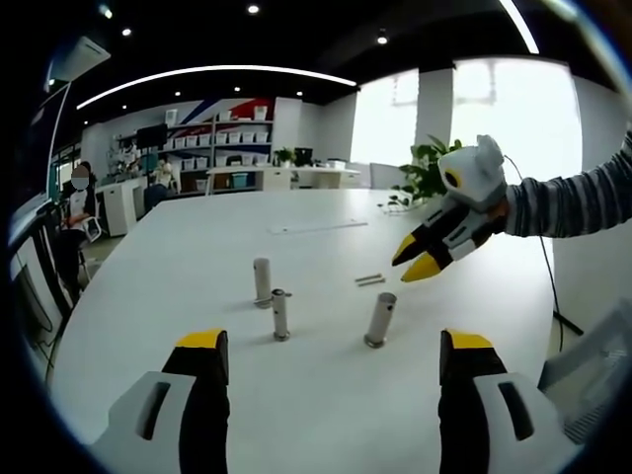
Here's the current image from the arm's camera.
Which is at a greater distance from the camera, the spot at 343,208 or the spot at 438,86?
The spot at 438,86
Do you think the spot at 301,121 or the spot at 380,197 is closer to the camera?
The spot at 380,197
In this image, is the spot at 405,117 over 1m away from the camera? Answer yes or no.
Yes
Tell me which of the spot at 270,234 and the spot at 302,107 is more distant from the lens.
The spot at 302,107
